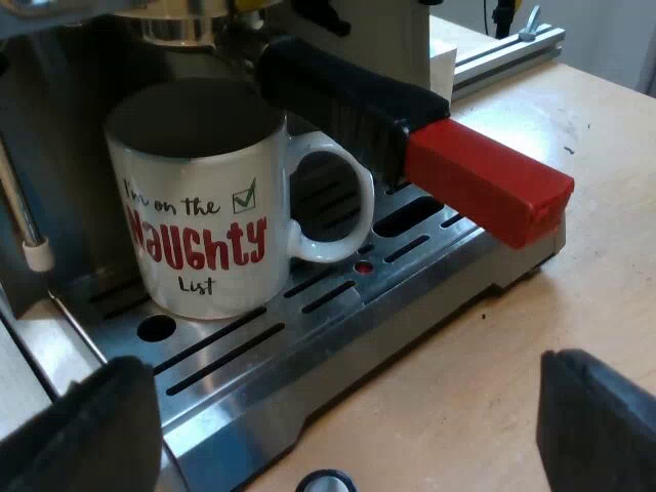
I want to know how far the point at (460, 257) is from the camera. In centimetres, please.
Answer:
36.1 centimetres
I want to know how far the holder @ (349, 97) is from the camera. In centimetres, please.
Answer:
19.5 centimetres
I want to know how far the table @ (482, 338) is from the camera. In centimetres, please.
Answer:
38.4 centimetres
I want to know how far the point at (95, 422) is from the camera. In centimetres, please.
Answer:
9.3 centimetres
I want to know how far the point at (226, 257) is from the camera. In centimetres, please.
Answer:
29.1 centimetres
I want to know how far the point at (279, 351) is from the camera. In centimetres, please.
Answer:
30.0 centimetres
